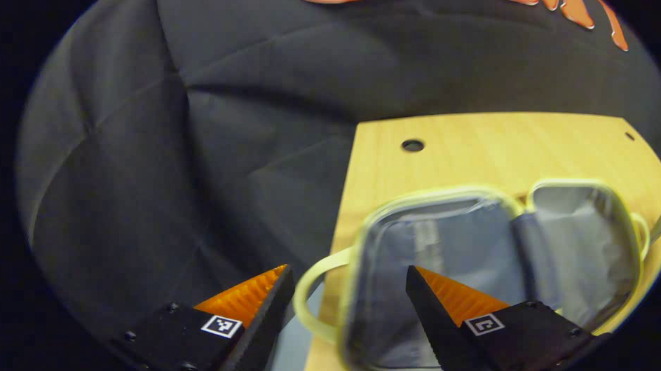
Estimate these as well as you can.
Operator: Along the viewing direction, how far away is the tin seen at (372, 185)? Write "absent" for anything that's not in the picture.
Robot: absent
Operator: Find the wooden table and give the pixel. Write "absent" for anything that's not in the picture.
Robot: (495, 145)
